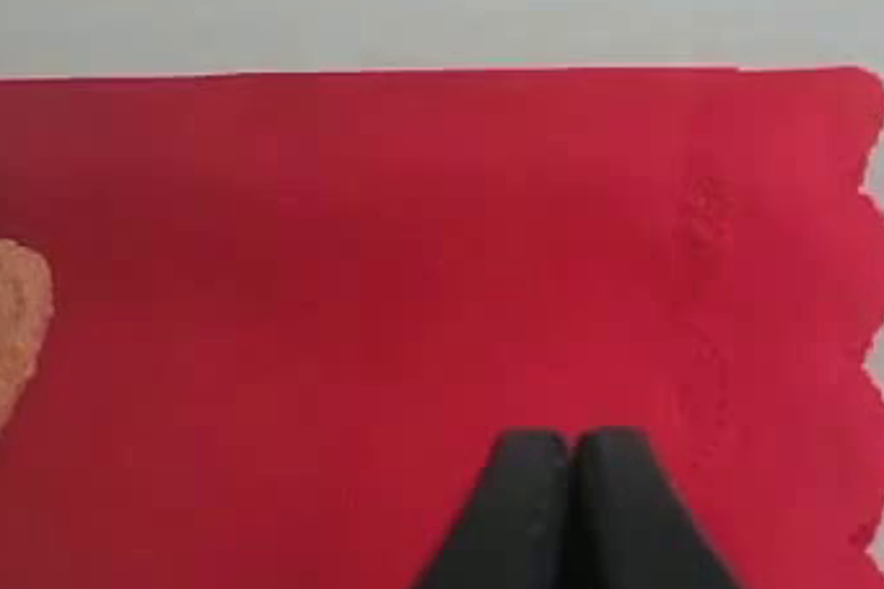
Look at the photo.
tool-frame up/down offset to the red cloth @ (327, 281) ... down by 49 millimeters
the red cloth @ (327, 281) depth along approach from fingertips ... 152 millimeters
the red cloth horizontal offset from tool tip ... left by 49 millimeters
